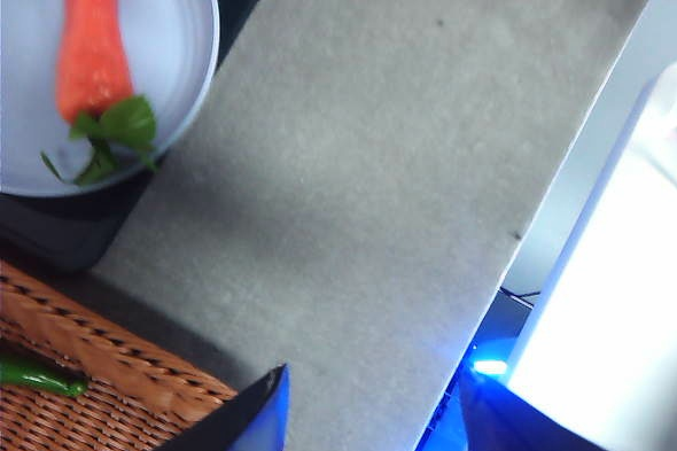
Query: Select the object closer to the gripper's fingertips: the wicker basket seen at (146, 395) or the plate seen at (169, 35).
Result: The wicker basket.
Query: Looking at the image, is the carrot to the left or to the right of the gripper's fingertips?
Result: Left.
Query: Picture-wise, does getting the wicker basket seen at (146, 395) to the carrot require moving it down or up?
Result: Up.
